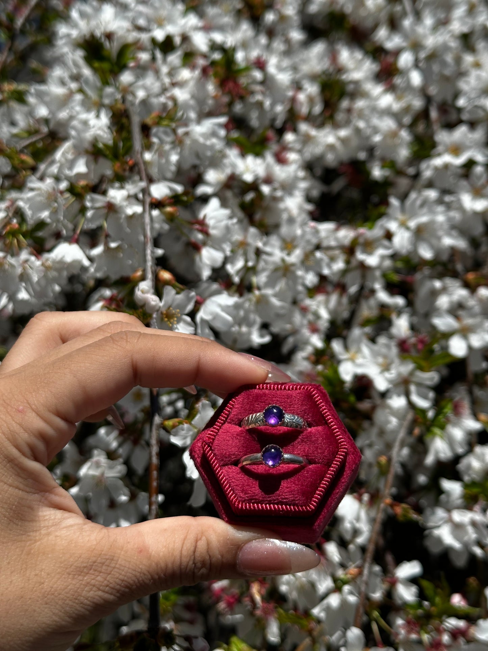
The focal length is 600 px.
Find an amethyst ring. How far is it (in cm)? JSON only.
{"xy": [272, 457], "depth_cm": 16.7}
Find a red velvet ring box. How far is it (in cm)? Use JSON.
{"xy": [283, 482], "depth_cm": 17.1}
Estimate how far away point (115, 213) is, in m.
0.244
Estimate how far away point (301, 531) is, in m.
0.168
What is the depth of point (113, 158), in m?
0.247
